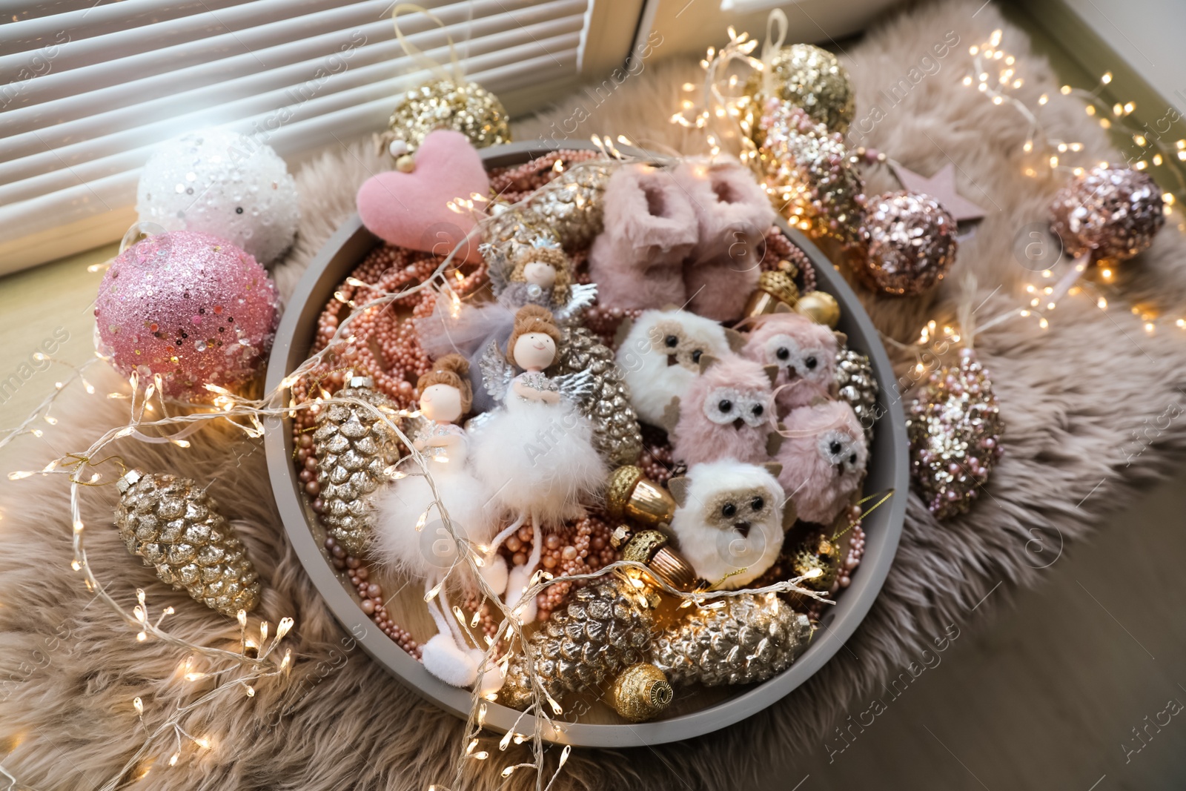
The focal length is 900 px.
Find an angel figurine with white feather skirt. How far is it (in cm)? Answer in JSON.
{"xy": [534, 440], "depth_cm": 46.1}
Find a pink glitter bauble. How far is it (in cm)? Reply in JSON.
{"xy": [185, 312], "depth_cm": 46.1}
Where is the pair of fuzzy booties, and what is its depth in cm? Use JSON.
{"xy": [682, 239], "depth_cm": 50.3}
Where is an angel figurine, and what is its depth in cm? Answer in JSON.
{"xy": [428, 530], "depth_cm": 45.9}
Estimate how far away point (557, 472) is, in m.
0.46
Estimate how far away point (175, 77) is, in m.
0.55
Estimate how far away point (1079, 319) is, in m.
0.62
